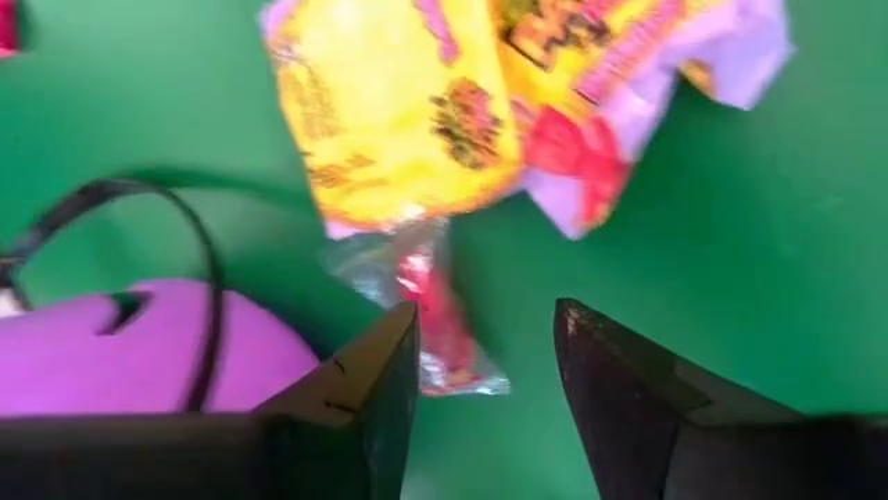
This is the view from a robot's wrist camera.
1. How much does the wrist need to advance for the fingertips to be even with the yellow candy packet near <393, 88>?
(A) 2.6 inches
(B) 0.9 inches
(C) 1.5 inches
(C)
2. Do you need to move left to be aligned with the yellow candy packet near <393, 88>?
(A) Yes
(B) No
(A)
